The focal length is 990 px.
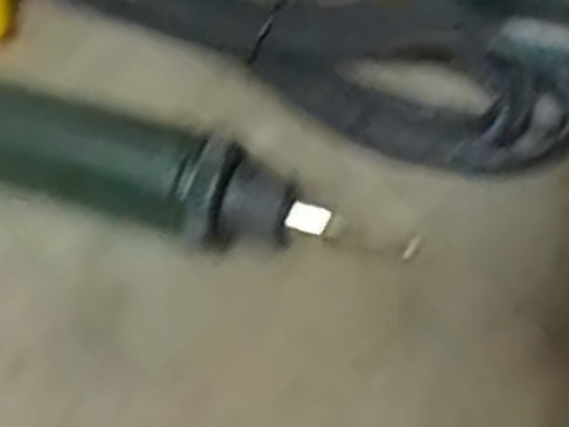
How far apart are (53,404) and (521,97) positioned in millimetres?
213

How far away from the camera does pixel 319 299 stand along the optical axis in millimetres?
346

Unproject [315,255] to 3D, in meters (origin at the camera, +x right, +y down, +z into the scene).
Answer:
(0.011, 0.015, 0.352)

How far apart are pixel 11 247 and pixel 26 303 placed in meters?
0.023

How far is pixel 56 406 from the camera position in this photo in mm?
319

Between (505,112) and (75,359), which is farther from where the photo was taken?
(505,112)

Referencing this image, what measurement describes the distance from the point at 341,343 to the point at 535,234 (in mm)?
89

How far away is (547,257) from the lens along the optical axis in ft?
1.202

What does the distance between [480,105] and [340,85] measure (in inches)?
2.29

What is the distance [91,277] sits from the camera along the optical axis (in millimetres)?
346

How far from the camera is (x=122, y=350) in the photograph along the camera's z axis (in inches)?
12.97

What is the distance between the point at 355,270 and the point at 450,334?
40 millimetres

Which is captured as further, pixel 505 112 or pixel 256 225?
pixel 505 112

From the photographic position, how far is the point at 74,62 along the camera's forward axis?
1.390 ft

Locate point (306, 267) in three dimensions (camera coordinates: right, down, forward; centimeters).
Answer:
(0.8, 1.9, 34.9)

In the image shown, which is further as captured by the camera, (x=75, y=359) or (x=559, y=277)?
(x=559, y=277)

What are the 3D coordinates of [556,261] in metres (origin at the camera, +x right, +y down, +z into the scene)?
(0.100, 0.018, 0.366)

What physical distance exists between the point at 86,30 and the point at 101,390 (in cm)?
17.8

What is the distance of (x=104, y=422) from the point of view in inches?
12.35

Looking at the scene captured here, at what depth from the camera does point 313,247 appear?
35.3 cm

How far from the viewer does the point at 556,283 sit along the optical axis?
362 millimetres
